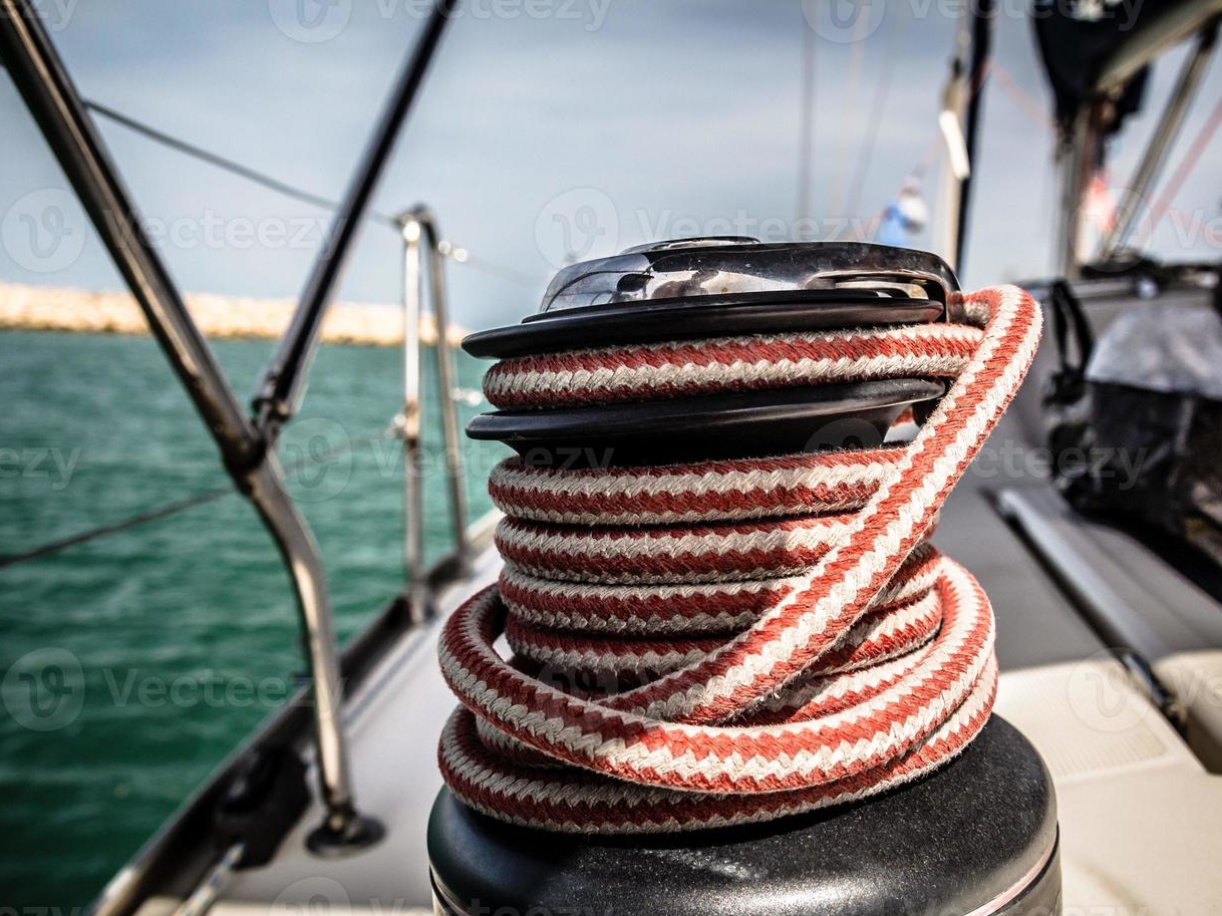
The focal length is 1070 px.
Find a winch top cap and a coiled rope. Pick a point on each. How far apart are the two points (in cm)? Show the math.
Winch top cap: pixel (745, 272), depth ≈ 22.7 cm
Coiled rope: pixel (731, 597), depth ≈ 23.3 cm
Gap in the image plane ≈ 7.0 cm
Depth gap = 23.3 − 22.7 = 0.6 cm
Total distance = √(gap in the image plane² + depth gap²) = √(7.0² + 0.6²) = 7.0 cm
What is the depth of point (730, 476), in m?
0.228
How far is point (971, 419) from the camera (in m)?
0.225
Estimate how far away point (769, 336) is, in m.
0.224
